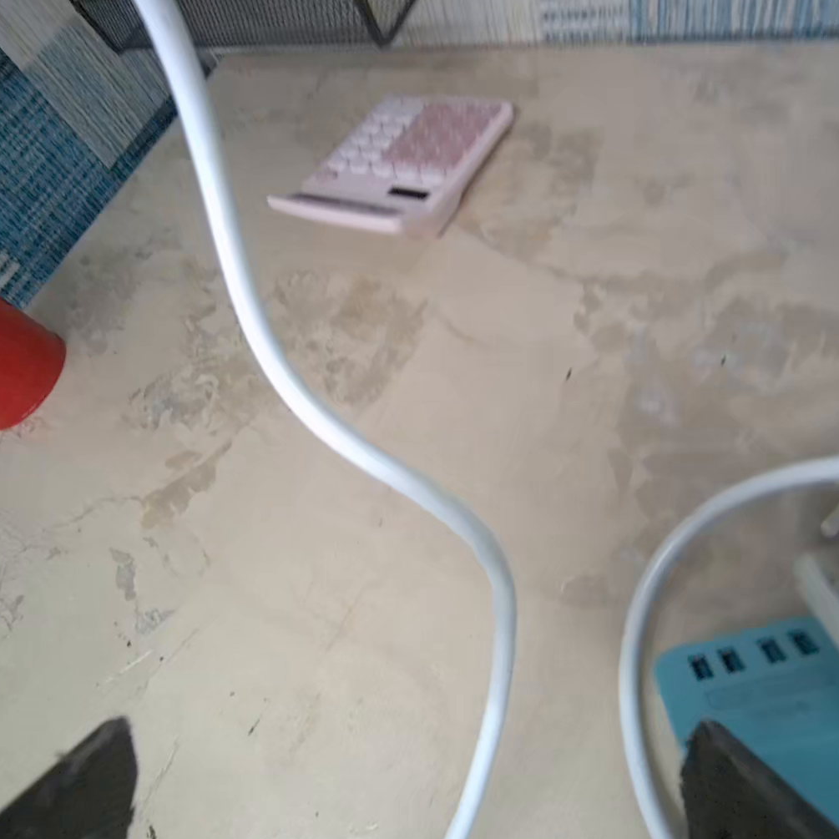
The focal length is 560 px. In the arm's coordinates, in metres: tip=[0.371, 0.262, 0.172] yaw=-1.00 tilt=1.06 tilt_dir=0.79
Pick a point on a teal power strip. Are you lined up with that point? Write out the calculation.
Teal power strip: pixel (833, 728)
Going straight down, the gripper lands at: (558, 796)
Offset right in the image ≈ 0.084 m
Offset up in the image ≈ 0.013 m
Image right, in the arm's axes = (cos(yaw), sin(yaw)) = (cos(-1.00), sin(-1.00)) = (0.540, -0.841)
Image up, in the arm's axes = (-sin(yaw), cos(yaw)) = (0.841, 0.540)
Move = offset right * image right + offset up * image up = 0.084 * (0.540, -0.841) + 0.013 * (0.841, 0.540) = (0.056, -0.064) m
Goal = tip + move = (0.371, 0.262) + (0.056, -0.064) = (0.427, 0.198) m
Length of the move = sqrt(0.056^2 + (-0.064)^2) = 0.085 m
Lined up (within 0.02 m)? 0.085 >= 0.02, so no
